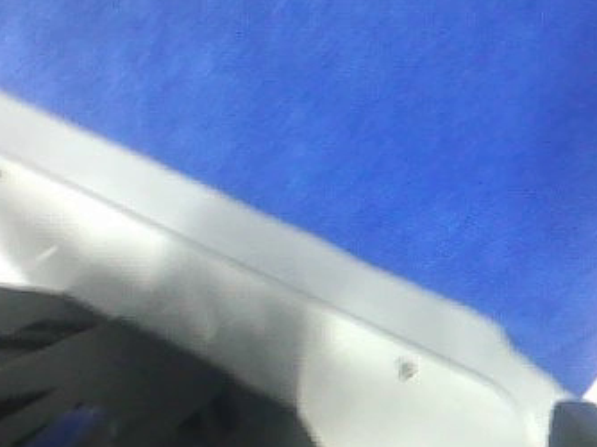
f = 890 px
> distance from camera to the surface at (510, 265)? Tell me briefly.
From the lens, the surface at (510, 265) is about 20.9 centimeters away.
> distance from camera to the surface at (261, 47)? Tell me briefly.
From the lens, the surface at (261, 47) is about 21.6 centimeters away.
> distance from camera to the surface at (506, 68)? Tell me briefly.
From the lens, the surface at (506, 68) is about 18.9 centimeters away.
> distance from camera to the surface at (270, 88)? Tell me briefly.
From the lens, the surface at (270, 88) is about 22.0 centimeters away.
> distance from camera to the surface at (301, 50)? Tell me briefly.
From the lens, the surface at (301, 50) is about 21.1 centimeters away.
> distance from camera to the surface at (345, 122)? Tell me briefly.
From the lens, the surface at (345, 122) is about 21.3 centimeters away.
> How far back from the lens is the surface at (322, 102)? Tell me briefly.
The estimated depth of the surface at (322, 102) from the camera is 21.4 centimeters.
